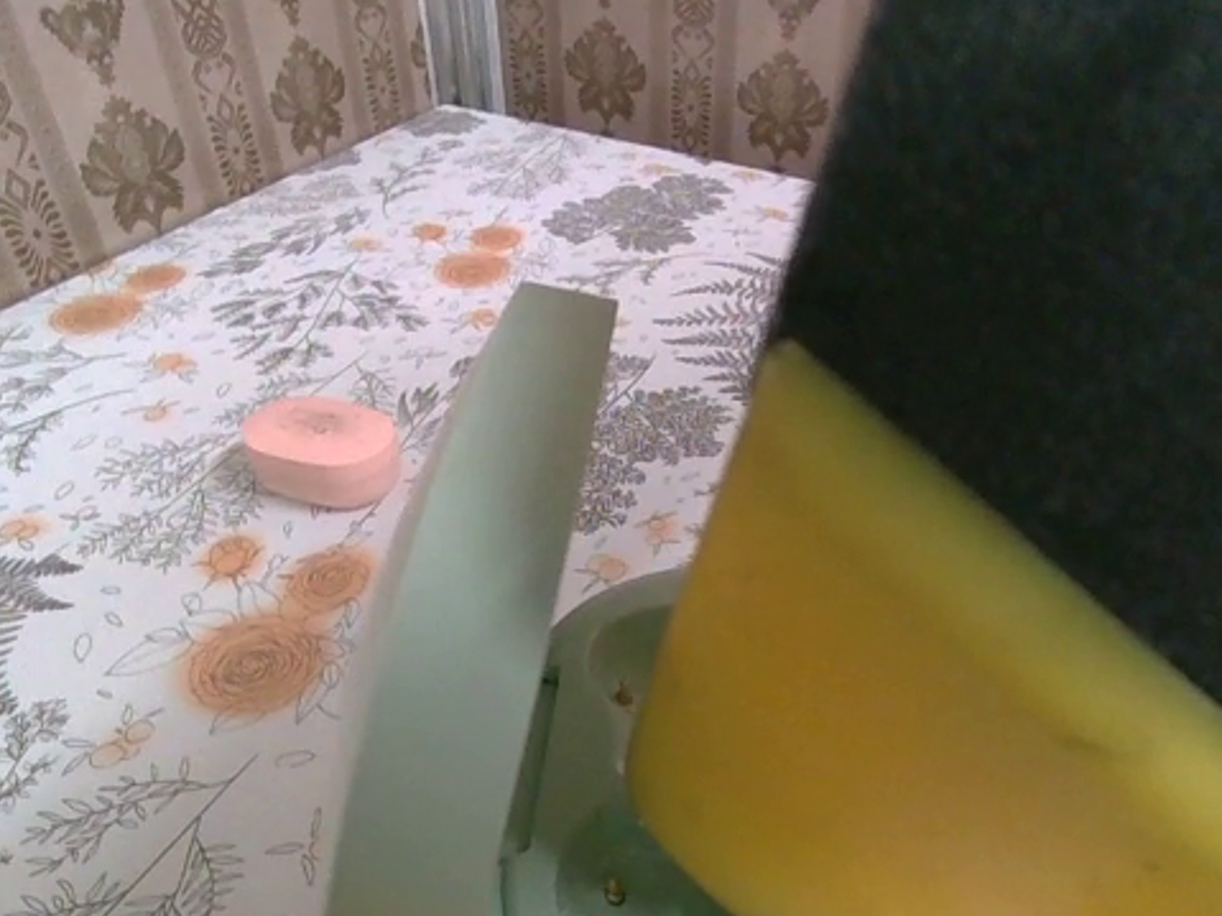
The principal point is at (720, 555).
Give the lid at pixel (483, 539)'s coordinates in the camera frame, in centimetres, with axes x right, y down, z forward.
(-1.3, -0.1, 5.7)
